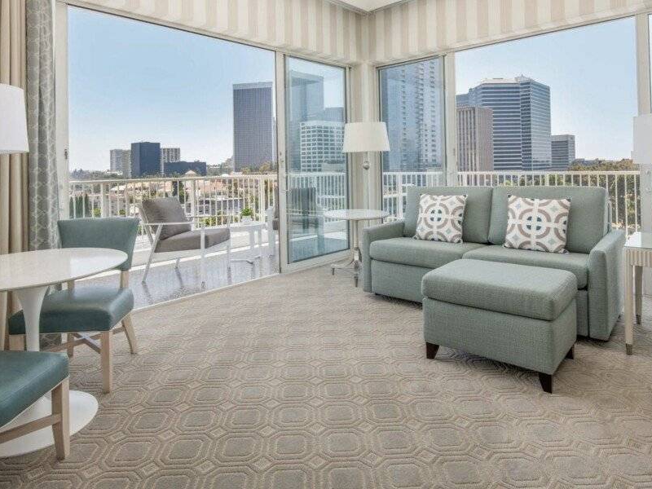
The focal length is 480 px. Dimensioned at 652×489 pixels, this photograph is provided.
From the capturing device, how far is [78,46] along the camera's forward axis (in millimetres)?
5914

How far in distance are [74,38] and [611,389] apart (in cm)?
642

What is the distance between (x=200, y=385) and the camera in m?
2.41

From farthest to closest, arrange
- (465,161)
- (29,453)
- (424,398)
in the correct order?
(465,161) > (424,398) > (29,453)

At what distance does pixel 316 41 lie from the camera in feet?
16.6

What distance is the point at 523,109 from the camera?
6.38 meters

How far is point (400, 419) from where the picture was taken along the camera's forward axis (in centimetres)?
204

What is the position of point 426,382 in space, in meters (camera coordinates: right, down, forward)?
(0.51, 0.69, 2.40)

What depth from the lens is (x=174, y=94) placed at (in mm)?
6957

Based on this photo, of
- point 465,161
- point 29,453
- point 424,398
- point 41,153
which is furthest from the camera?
point 465,161

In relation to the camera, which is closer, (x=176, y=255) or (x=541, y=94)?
(x=176, y=255)

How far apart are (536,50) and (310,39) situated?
3.06m

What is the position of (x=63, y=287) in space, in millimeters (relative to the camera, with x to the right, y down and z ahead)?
(-1740, 284, 3176)

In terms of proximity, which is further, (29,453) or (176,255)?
(176,255)

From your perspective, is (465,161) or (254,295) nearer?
(254,295)

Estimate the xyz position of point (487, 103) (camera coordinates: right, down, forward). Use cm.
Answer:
(216, -188, 637)

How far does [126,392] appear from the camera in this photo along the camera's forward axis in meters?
2.36

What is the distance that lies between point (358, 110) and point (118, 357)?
404 centimetres

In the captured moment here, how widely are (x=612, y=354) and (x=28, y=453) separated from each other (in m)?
2.90

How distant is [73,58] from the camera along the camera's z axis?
5891 millimetres

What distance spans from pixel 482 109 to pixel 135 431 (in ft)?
18.7

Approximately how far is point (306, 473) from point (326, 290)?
2.68 meters

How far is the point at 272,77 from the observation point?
4.99 meters
